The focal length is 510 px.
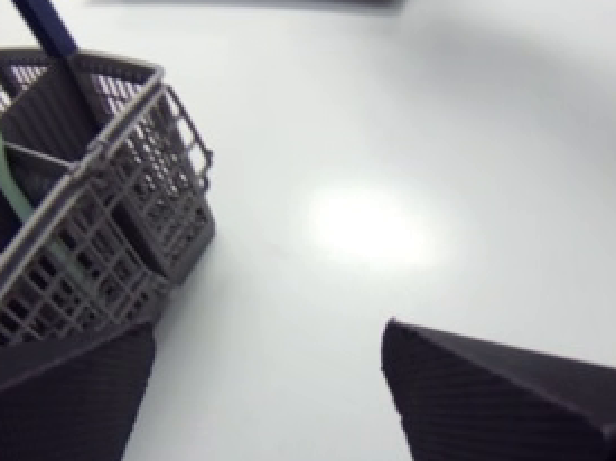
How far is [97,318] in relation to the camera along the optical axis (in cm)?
21.9

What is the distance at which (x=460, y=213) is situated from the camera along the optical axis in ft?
0.963

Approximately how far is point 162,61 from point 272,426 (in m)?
0.328

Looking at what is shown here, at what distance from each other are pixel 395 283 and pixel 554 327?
9.1cm

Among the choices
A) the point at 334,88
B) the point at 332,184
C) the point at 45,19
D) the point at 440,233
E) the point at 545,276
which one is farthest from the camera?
the point at 334,88

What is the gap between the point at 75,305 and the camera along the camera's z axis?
20.3 cm

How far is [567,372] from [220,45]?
0.419m

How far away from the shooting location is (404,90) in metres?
0.361

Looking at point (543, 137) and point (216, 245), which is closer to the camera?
point (216, 245)

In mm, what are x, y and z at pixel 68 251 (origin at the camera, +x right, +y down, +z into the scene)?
(-98, 10, 191)

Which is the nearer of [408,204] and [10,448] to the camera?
[10,448]

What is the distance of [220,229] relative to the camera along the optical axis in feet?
1.004

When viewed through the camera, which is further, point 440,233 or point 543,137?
point 543,137

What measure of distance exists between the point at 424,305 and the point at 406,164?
0.327ft

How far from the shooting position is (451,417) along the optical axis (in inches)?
3.22

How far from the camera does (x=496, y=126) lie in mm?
332

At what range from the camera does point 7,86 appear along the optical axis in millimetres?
267

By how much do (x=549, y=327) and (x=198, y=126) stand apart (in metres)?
0.273

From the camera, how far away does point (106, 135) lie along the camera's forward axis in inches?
7.54

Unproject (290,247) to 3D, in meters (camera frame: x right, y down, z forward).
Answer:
(-0.010, 0.010, 0.293)

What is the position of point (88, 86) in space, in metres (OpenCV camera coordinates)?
(-0.117, -0.077, 0.246)

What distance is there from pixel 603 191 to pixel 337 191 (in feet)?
0.578

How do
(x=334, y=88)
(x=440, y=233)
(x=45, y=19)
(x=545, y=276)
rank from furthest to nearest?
(x=334, y=88) → (x=440, y=233) → (x=545, y=276) → (x=45, y=19)
